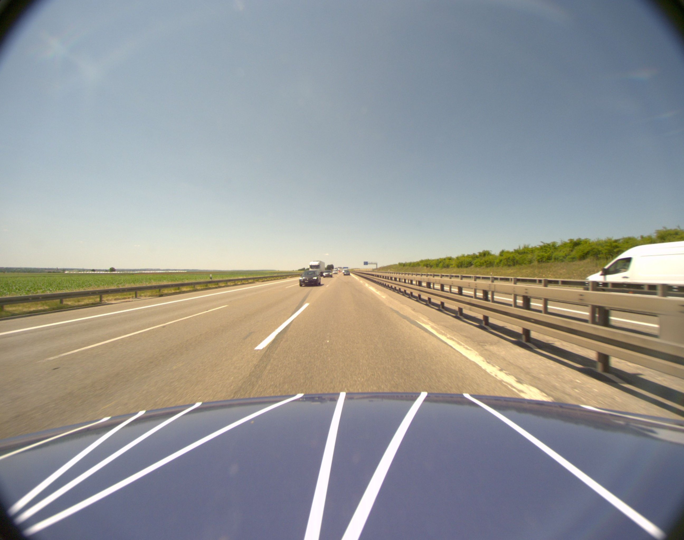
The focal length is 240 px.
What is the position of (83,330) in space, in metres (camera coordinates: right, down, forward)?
(-8.13, 1.81, 7.51)

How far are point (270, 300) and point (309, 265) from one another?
45632 mm

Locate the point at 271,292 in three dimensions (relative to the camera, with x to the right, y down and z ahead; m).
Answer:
(-5.76, 1.55, 19.21)

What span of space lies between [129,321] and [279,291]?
11221 millimetres

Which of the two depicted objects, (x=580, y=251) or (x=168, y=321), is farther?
(x=580, y=251)

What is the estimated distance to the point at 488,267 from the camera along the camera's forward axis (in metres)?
50.6

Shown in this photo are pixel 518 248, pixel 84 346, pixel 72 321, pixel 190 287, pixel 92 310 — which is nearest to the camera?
pixel 84 346

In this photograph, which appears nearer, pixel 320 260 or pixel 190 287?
pixel 190 287

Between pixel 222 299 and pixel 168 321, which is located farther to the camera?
pixel 222 299

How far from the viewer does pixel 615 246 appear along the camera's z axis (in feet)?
90.2

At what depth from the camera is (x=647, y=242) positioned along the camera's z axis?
84.8 ft

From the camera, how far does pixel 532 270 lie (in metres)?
37.5

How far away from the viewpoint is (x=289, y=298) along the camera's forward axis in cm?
1463

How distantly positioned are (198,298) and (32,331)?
849 centimetres

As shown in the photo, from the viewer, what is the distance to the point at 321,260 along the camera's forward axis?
2419 inches

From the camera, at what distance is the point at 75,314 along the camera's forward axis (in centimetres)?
1051

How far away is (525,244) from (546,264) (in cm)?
1106

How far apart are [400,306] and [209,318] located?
7517mm

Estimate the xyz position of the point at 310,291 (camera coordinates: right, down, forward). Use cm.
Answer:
(-255, 146, 1839)

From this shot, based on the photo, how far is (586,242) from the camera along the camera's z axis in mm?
33146

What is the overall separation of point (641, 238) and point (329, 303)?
1567 inches

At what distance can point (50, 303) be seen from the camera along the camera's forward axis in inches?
438

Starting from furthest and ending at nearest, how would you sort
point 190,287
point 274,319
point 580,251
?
point 580,251
point 190,287
point 274,319
